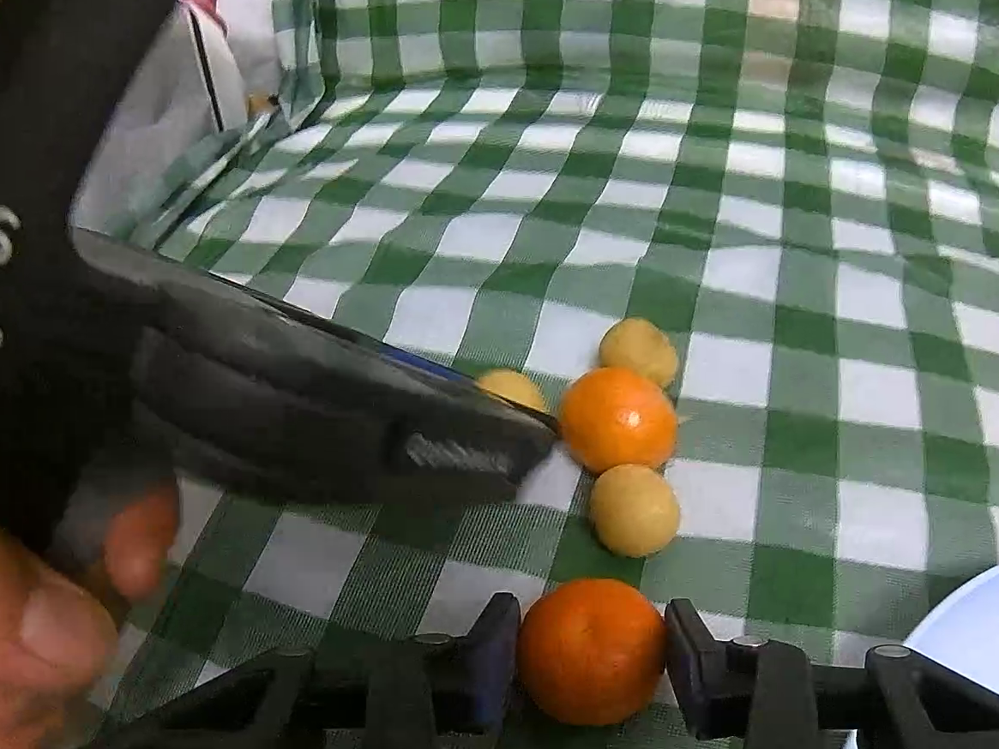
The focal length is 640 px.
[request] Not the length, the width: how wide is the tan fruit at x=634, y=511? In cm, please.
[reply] 2.6cm
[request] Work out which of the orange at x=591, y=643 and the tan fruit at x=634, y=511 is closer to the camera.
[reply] the orange
